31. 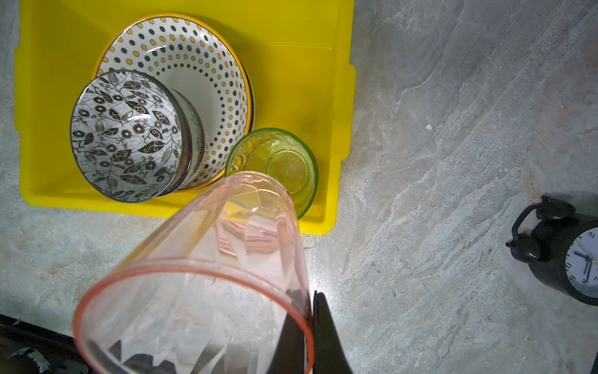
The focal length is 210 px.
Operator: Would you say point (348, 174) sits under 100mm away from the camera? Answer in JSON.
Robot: {"estimate": false}
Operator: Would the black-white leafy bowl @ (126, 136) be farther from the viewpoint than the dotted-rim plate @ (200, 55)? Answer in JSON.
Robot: {"estimate": false}
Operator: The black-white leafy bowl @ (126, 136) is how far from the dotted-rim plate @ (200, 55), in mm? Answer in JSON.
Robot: {"estimate_mm": 132}
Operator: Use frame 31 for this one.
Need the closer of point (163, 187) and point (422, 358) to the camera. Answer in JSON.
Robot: {"estimate": "point (163, 187)"}
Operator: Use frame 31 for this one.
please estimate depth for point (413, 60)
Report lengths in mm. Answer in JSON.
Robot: {"estimate_mm": 300}
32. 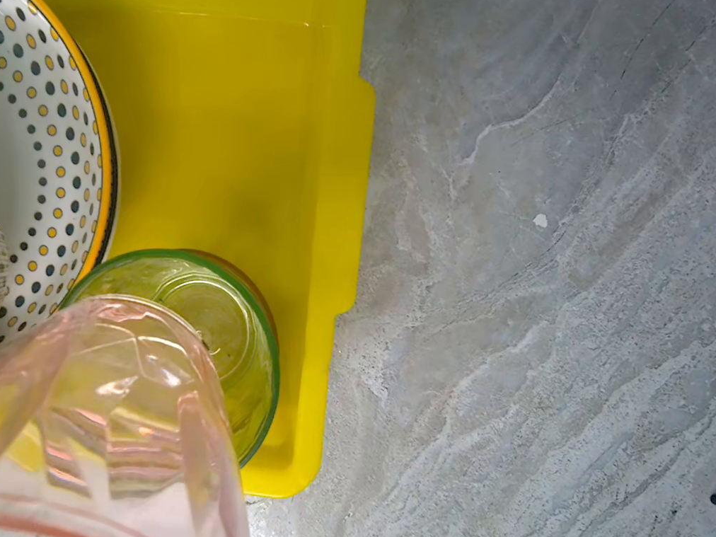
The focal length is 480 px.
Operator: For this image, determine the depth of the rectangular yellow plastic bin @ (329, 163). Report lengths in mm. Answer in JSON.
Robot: {"estimate_mm": 202}
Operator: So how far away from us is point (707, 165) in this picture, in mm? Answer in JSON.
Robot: {"estimate_mm": 342}
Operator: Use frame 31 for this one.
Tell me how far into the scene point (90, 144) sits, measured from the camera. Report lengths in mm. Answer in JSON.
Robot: {"estimate_mm": 214}
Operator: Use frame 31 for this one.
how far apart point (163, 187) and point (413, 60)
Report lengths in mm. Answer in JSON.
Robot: {"estimate_mm": 348}
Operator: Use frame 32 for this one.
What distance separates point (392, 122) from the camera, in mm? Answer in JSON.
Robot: {"estimate_mm": 308}
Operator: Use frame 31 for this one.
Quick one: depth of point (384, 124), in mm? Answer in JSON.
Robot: {"estimate_mm": 307}
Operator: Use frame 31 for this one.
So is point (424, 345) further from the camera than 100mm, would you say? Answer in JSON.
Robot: {"estimate": true}
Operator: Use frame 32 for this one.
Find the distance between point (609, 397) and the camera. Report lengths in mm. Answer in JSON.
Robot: {"estimate_mm": 330}
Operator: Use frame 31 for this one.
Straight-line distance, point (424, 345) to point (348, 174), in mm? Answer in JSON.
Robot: {"estimate_mm": 269}
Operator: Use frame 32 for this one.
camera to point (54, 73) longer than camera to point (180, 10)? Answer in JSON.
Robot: {"estimate": false}
